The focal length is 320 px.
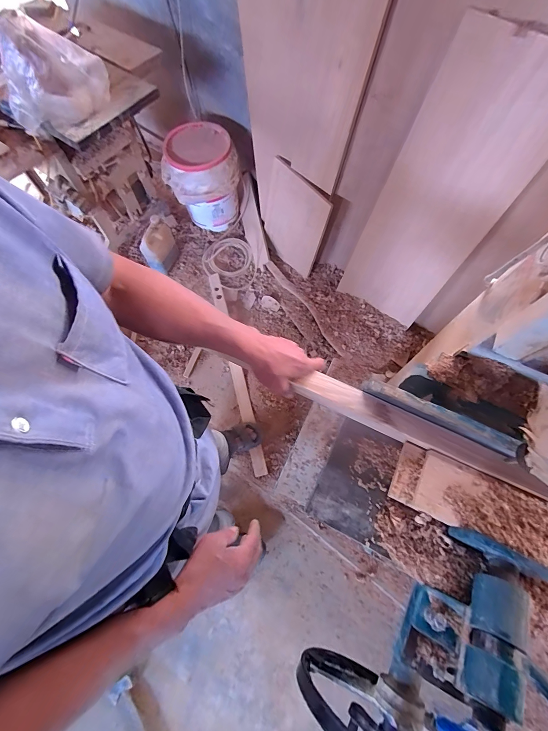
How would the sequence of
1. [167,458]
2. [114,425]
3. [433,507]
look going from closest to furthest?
[114,425] < [167,458] < [433,507]

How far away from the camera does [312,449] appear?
49.68 inches

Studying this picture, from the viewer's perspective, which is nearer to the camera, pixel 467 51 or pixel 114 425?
pixel 114 425

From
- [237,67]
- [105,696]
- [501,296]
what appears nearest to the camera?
[501,296]

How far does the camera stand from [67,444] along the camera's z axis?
8.75 inches

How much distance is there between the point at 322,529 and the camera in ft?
4.13

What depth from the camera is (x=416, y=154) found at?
3.583ft

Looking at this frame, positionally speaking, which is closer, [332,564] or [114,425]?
[114,425]

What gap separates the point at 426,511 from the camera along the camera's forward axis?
0.48m

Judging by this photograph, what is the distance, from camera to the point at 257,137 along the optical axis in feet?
4.62

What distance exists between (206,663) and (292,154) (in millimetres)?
1951

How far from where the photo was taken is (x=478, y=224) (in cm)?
110.6

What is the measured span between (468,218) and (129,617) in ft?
4.57

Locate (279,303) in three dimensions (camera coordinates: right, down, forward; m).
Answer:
(0.025, -0.307, 1.583)

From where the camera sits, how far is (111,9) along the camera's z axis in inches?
57.31

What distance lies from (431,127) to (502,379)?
0.91 m

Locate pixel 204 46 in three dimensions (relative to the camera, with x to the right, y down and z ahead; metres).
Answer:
(-0.292, -1.337, 1.336)

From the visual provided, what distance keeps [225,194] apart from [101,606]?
1575 mm

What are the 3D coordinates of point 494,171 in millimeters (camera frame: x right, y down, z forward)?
(699, -615, 1011)

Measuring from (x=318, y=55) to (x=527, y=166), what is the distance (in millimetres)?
765

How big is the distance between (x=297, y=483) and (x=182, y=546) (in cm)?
89.7

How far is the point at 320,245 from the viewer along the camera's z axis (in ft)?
4.93

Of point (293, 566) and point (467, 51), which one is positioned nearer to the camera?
point (467, 51)
